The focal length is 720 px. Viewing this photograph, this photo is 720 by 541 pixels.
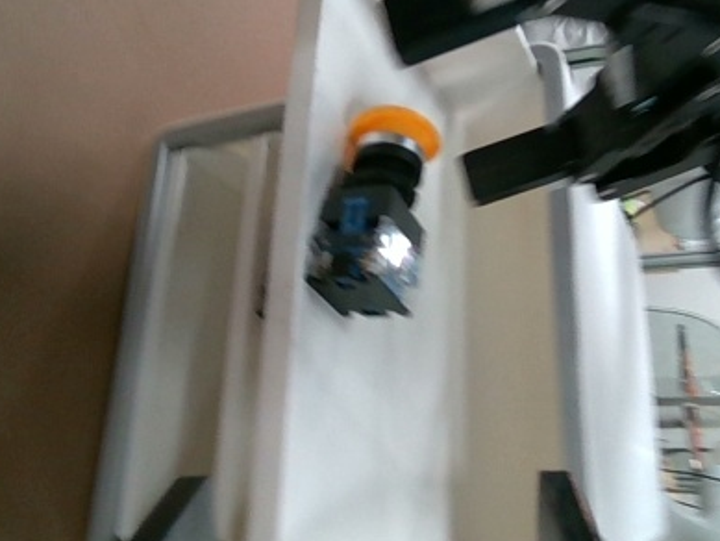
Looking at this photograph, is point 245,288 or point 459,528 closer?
point 459,528

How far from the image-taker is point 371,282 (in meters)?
0.255

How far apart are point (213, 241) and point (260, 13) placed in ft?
0.821

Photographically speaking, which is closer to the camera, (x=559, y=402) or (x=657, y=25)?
(x=657, y=25)

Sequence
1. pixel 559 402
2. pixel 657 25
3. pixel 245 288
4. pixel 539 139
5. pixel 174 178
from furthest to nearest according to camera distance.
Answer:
pixel 174 178
pixel 245 288
pixel 559 402
pixel 539 139
pixel 657 25

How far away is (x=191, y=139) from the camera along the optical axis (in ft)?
1.623

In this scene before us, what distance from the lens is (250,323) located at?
0.446 meters

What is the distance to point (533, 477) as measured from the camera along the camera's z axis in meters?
0.345

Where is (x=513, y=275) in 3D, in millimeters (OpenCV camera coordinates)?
(83, 2, 384)

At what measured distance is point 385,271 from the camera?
255mm

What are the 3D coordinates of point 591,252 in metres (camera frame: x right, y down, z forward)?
(0.129, -0.010, 0.390)

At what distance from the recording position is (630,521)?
1.381 ft

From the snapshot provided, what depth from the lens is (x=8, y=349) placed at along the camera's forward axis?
0.402m

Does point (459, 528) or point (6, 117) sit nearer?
point (459, 528)

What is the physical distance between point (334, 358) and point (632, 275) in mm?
392

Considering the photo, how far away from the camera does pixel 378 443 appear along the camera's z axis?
0.961 ft

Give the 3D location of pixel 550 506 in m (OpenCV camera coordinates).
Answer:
(0.037, 0.045, 0.137)

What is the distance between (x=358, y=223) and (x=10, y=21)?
28.1 cm

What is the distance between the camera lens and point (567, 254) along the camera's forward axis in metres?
0.344

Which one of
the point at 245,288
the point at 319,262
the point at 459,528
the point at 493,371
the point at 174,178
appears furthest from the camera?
the point at 174,178

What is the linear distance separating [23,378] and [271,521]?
24.4cm

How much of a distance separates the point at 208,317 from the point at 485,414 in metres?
0.214

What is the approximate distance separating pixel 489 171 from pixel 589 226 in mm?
122
